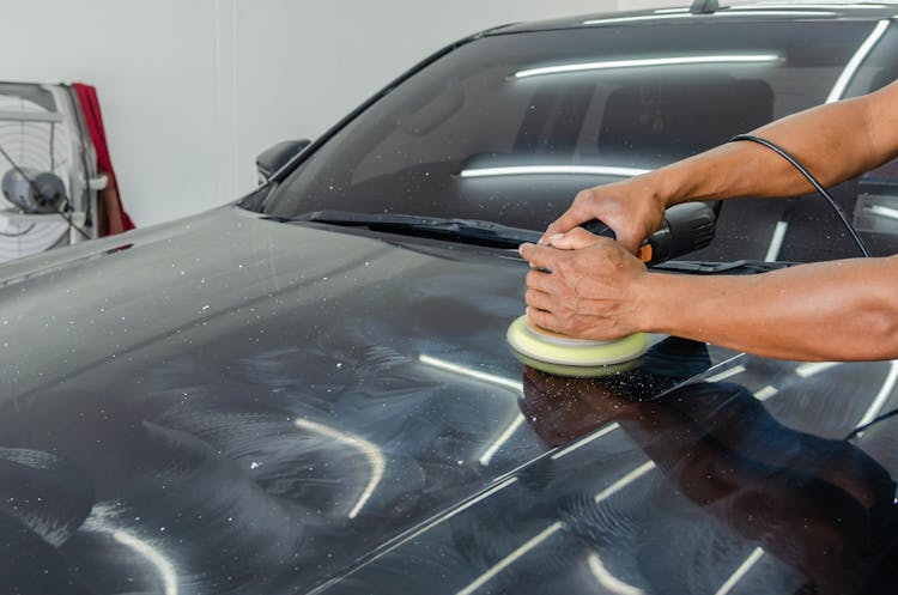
What depth does the camera see the orbital polisher at pixel 628,348 at?
1) 155 cm
2) 97 cm
1
How far is the polisher backing plate at pixel 571,347 from the orbital polisher at pixel 628,348?
1) 22 cm
2) 12 cm
3) 7 cm
3
How far back from the lens is the polisher backing plate at pixel 571,347?
1) 102 cm
2) 67 cm
3) 235 cm
4) 154 cm
4
Check: pixel 733,193 nearer than 80 cm to camera?
1) Yes
2) No
2
